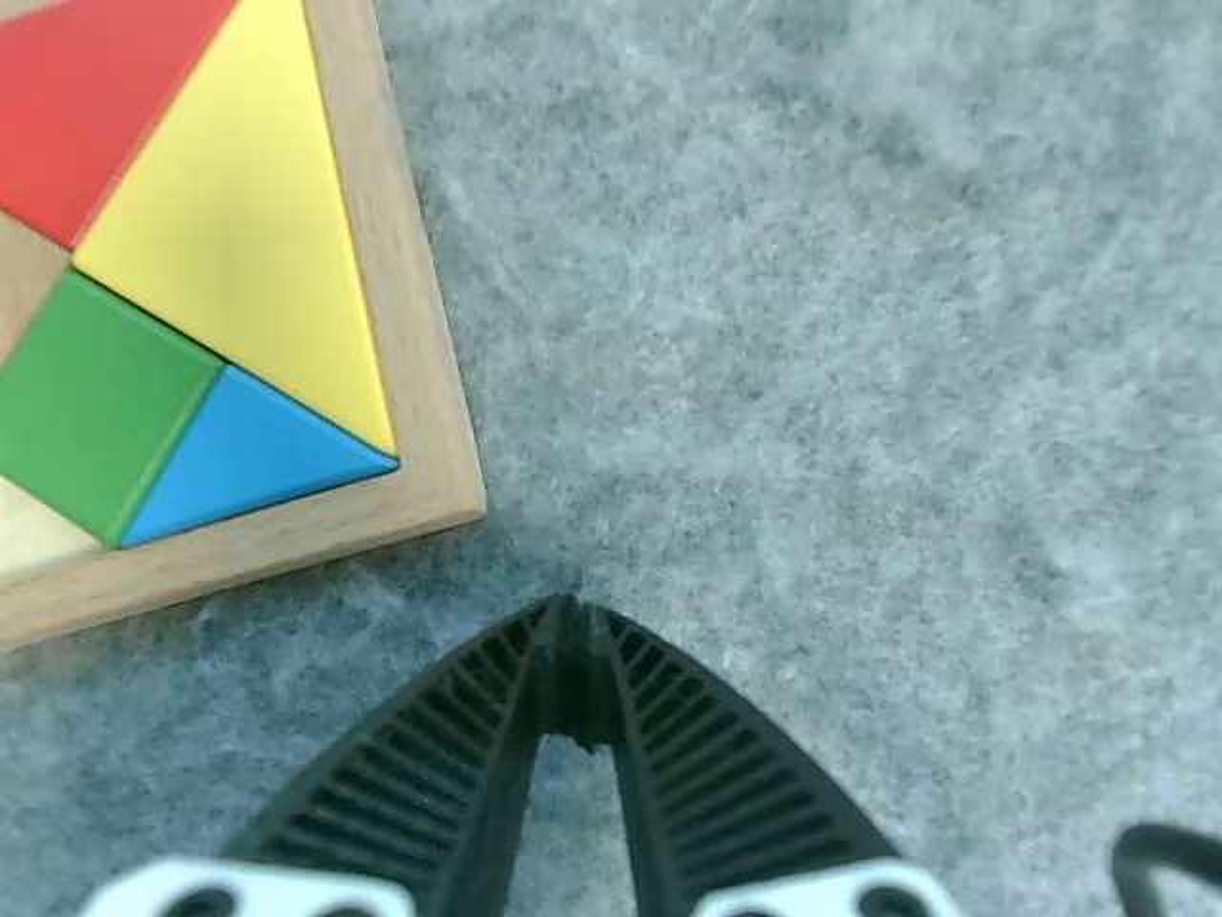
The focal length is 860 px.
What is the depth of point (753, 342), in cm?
13.7
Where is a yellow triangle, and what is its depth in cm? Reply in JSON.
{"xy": [222, 234], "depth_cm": 14.1}
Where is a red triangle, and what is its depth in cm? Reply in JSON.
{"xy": [90, 67], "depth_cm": 15.0}
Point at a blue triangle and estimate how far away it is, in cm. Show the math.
Pixel: (252, 449)
Endpoints: (221, 373), (260, 507)
Span in the image = sqrt((260 - 221)^2 + (507 - 373)^2) = 140 px
Physical span: about 2.3 cm
Depth = focal length * physical span / span in the image = 860 * 2.3 / 140 = 14.1 cm
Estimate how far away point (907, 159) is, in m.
0.137
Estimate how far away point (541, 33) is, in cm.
14.9
